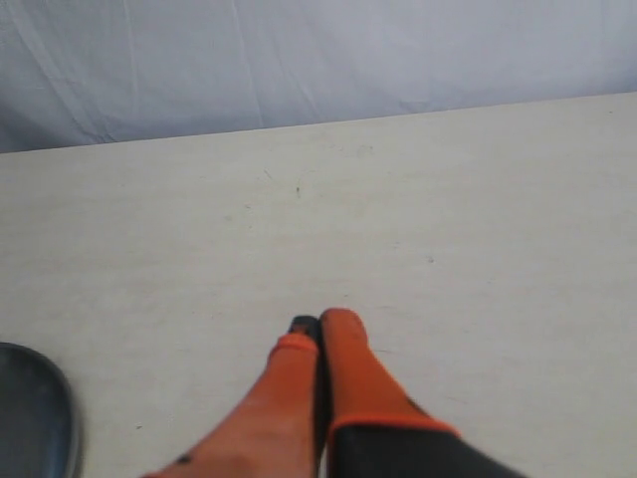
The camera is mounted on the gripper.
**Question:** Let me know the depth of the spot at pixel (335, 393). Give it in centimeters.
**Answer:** 8.1 centimeters.

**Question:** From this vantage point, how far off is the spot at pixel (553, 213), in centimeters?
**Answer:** 43.5 centimeters.

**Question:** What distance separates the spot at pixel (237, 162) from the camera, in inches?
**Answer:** 23.3 inches.

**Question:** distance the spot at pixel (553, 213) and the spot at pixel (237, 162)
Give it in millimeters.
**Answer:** 348 millimeters.

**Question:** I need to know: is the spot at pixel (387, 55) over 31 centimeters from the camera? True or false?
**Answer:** True.

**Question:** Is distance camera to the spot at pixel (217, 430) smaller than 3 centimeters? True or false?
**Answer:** False.

